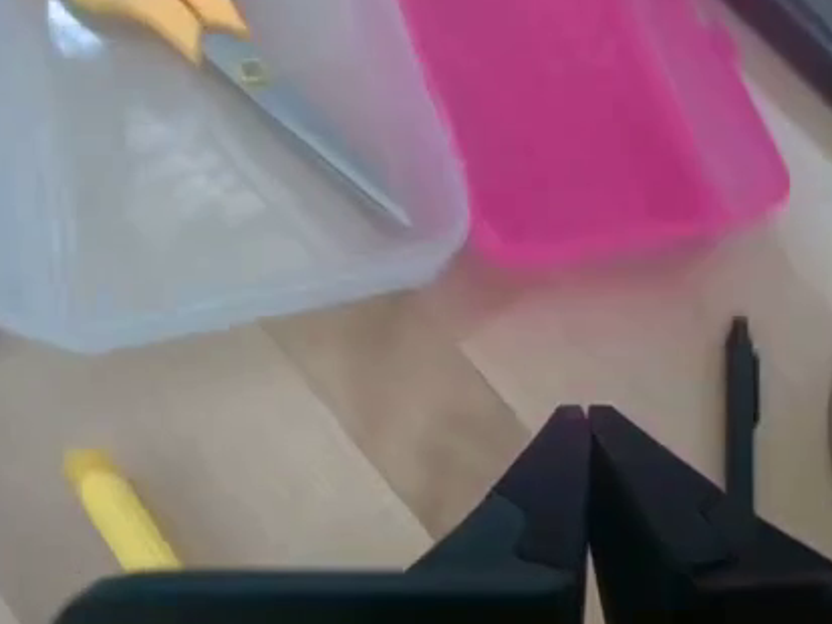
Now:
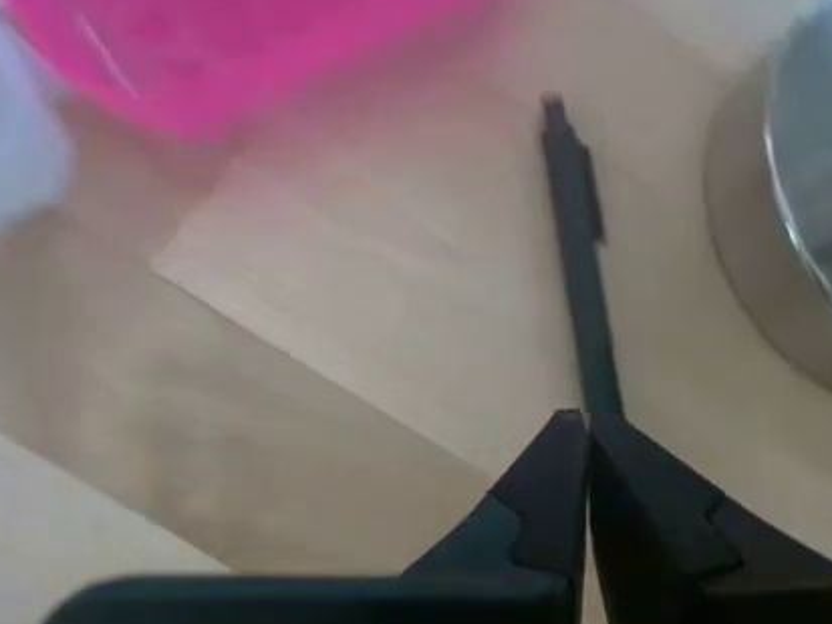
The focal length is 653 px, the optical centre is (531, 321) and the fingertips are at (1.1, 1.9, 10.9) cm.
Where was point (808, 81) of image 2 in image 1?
out of view
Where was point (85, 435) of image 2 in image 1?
[386, 443]
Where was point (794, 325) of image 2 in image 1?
out of view
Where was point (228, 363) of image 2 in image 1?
[489, 425]
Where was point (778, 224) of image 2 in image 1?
out of view
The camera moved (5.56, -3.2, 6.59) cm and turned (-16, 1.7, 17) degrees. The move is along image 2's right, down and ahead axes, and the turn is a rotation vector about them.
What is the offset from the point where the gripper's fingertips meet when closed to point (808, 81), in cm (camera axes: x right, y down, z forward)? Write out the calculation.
In image 1: out of view, so can't triangulate
Estimated depth ≈ 16.9 cm
Right of the camera = (x - centre x) * depth / focal length = (808 - 531) * 16.9 / 653 = 7.2 cm
Down from the camera = (y - centre y) * depth / focal length = (81 - 321) * 16.9 / 653 = -6.2 cm
Offset = (right, down, depth) - fingertips = (7.2, -6.2, 16.9) - (1.1, 1.9, 10.9) = (6.1, -8.1, 6.0) cm
Is that point where the fingertips would close? no
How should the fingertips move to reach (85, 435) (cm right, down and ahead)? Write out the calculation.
In image 1: (386, 443)
Lens distortion: small
Corrected for the turn = (386, 443) rotated by (16, -1.7, -17) degrees = (384, 301)
Disparity in x = 384 - 85 = 299 px
Pixels from centre = 384 - 531 = -147 px
Depth = (focal length * move right - pixels from centre * move ahead) / disparity = (653 * 5.56 - (-147) * 6.59) / 299 = (3630.68 - (-968.73)) / 299 = 4599.41 / 299 = 15.4 cm
Right of the camera ≈ -10.7 cm
Down from the camera ≈ 2.7 cm
Offset = (right, down, depth) - fingertips = (-10.7, 2.7, 15.4) - (1.1, 1.9, 10.9) = (-11.8, 0.8, 4.5) cm
Is that point where the fingertips would close? no
